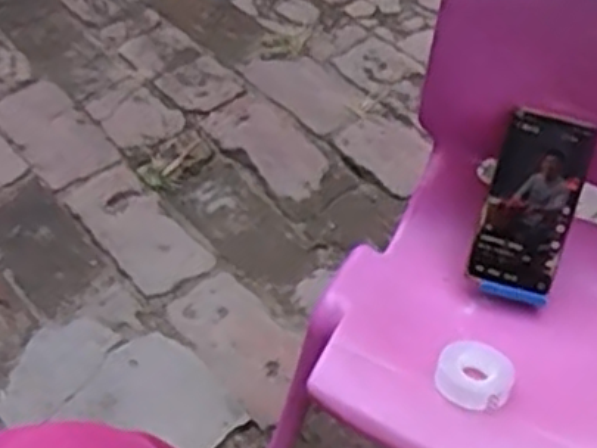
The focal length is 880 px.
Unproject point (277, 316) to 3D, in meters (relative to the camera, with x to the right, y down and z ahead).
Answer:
(-0.025, 0.112, 1.071)

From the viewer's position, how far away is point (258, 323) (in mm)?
1066

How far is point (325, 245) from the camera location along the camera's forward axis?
1148 mm

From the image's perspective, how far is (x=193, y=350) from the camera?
1058 mm

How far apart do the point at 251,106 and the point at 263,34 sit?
15.4 cm

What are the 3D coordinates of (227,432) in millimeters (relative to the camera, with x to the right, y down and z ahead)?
(-78, 229, 969)

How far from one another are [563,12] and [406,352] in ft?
0.99

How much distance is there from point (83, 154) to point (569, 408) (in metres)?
0.79

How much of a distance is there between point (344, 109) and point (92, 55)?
415 mm

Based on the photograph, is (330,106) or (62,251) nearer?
(62,251)

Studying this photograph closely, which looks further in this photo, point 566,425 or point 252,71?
point 252,71

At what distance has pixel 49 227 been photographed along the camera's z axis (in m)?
1.18

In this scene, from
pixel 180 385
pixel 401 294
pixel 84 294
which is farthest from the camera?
pixel 84 294

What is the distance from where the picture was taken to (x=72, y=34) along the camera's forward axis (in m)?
1.41

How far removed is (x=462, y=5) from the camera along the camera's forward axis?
2.366ft

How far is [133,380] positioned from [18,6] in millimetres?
765

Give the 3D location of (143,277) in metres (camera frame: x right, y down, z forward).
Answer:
(-0.198, 0.069, 1.123)

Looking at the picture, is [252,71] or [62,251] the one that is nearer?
[62,251]

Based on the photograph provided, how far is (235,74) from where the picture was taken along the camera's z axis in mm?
1345

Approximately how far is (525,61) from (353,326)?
0.869 ft

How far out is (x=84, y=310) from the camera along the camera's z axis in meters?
1.11

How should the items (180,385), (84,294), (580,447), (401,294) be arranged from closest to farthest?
(580,447) < (401,294) < (180,385) < (84,294)

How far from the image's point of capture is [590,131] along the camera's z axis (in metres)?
0.76
